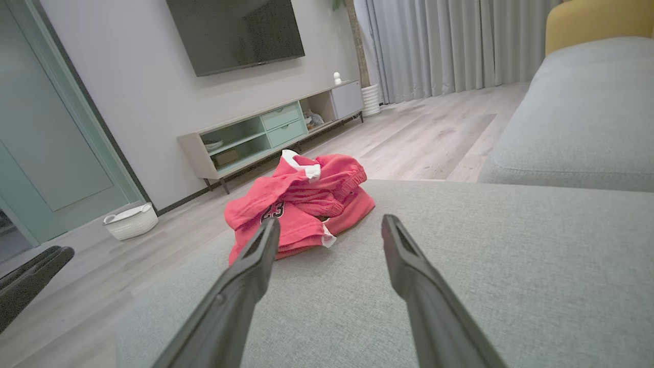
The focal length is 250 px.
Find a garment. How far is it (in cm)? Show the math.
Location: (312, 190)
Endpoints: (225, 217), (358, 186)
Size in the image = √((358 − 225)² + (217 − 186)²) = 137 px
Real size ≈ 18.8 cm
Depth = focal length × real size ÷ size in the image = 250 × 18.8 ÷ 137 = 34.3 cm
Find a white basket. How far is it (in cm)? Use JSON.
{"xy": [128, 224], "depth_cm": 169.0}
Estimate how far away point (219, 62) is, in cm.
204.8
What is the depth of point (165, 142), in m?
1.929
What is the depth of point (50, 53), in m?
1.479
